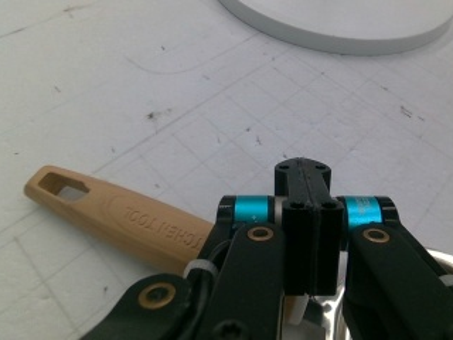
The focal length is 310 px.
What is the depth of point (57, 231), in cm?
12.7
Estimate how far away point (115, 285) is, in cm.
11.8
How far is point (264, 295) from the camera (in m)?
0.052
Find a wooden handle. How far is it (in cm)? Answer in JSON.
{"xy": [159, 233], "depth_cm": 11.4}
